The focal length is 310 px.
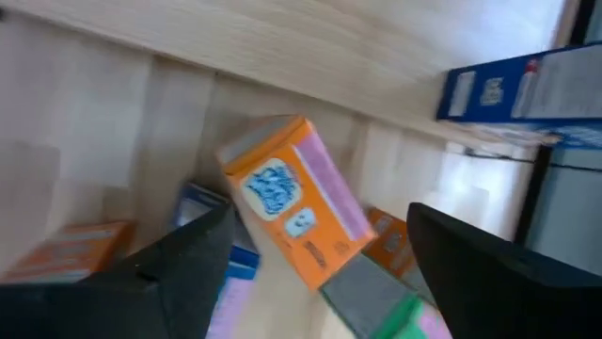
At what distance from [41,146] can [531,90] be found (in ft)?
1.000

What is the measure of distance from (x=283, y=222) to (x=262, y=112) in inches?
5.20

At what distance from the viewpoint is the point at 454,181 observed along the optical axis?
31.8 cm

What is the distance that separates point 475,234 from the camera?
81 mm

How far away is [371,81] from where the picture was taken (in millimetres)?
225

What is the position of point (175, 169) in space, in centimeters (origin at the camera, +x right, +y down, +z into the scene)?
(-9.2, 0.1, 23.2)

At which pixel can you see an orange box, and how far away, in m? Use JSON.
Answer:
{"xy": [293, 197], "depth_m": 0.135}

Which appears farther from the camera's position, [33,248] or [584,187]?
[584,187]

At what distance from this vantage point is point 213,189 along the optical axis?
241 millimetres

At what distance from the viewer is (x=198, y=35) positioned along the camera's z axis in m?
0.185

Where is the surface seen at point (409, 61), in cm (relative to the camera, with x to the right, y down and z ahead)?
(8.3, -8.0, 23.3)

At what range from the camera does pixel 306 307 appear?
28.2 cm

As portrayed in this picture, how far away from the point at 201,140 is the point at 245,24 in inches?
3.54

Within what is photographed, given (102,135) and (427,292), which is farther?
(102,135)

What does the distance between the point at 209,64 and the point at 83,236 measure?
5.24 inches

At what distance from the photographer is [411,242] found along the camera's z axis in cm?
10.5

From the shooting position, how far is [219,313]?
0.128 meters

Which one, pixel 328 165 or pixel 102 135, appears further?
pixel 102 135
